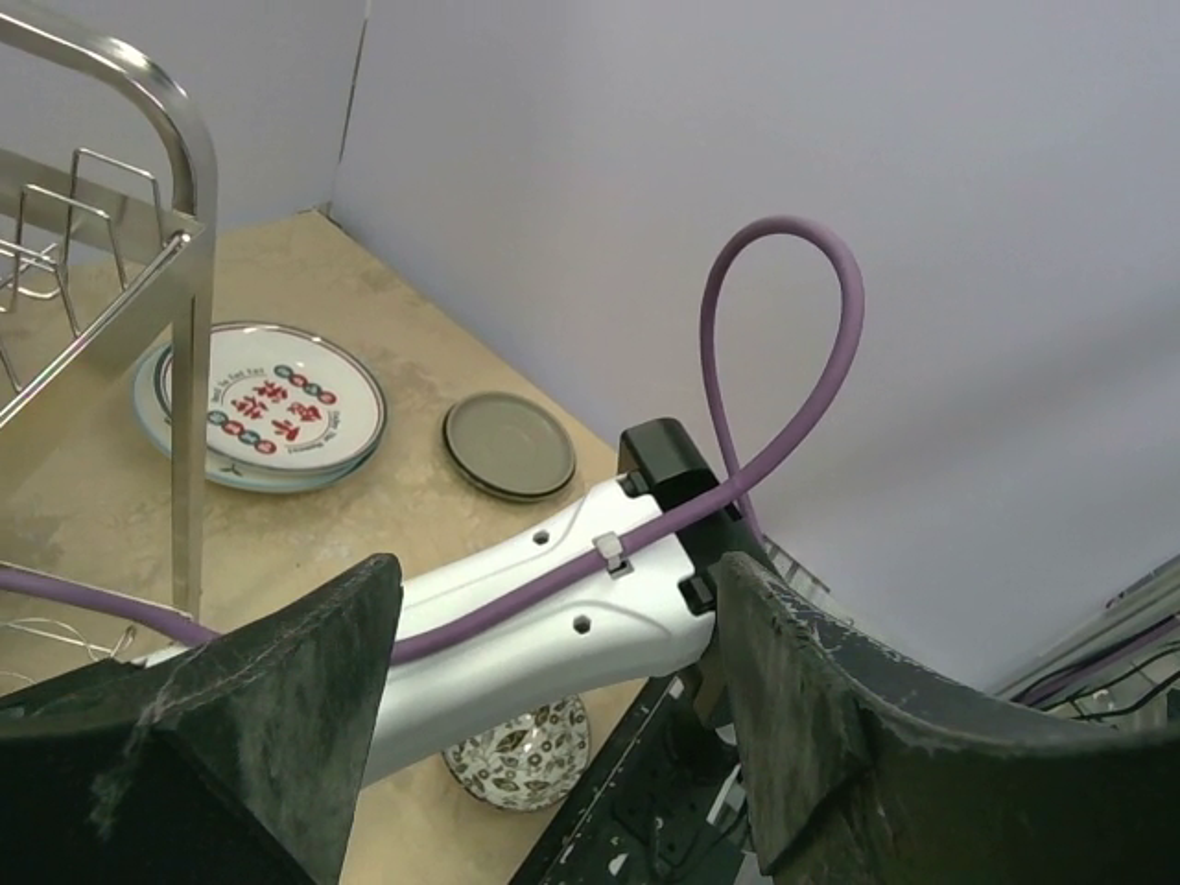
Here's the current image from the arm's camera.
**Question:** In this wrist photo, which way must the rack at 157,244 be shifted sideways to sit at the horizontal centre? Return JSON.
**Answer:** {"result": "right"}

**Question:** Consider the grey plate at 506,443. Is the rack at 157,244 to its right or its left in the image? Return JSON.
**Answer:** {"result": "left"}

**Question:** Does the grey plate at 506,443 span less than 30 cm in width? Return JSON.
**Answer:** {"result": true}

**Question:** With the grey plate at 506,443 as the fixed target, is the rack at 157,244 moved down or up in the image? Return JSON.
**Answer:** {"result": "down"}

**Question:** Imagine the robot picked up the grey plate at 506,443 and placed it at the rack at 157,244. Would it have moved the object closer to the camera or farther from the camera? Return JSON.
**Answer:** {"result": "closer"}

